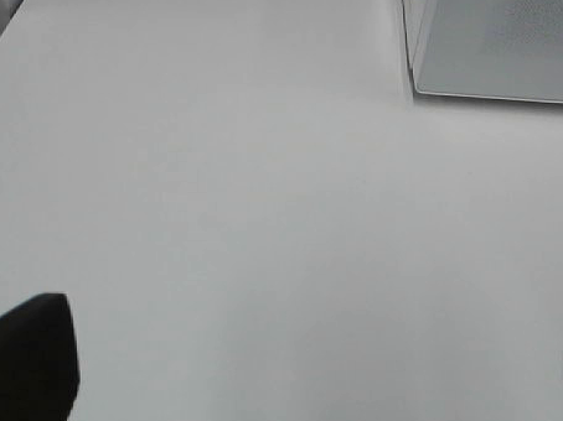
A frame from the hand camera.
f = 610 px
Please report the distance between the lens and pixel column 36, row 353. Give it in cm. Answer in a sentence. Looking through the camera, pixel column 36, row 353 is about 10.9 cm away.
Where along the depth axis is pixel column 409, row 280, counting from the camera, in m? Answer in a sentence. Looking through the camera, pixel column 409, row 280 is about 0.407 m away.
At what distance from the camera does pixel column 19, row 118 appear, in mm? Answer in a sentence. The camera sees pixel column 19, row 118 at a depth of 494 mm.
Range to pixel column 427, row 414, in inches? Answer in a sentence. From the lens, pixel column 427, row 414 is about 13.8 in away.
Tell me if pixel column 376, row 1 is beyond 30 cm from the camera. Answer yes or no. Yes.
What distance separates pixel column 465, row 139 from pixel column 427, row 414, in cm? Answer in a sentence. Going straight from pixel column 465, row 139 to pixel column 427, row 414 covers 23.2 cm.
